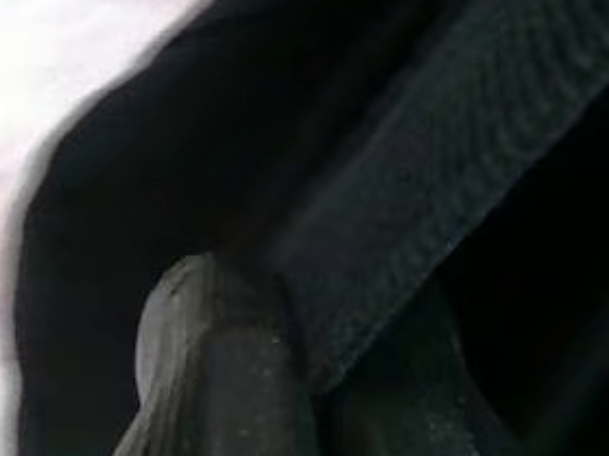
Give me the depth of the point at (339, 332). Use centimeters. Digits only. 6.7
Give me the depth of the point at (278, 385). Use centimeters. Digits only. 6.3
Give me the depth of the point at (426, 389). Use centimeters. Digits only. 6.4
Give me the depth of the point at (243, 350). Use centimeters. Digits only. 6.5
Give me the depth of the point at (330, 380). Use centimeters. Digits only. 6.6
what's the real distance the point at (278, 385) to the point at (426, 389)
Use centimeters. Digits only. 1.0
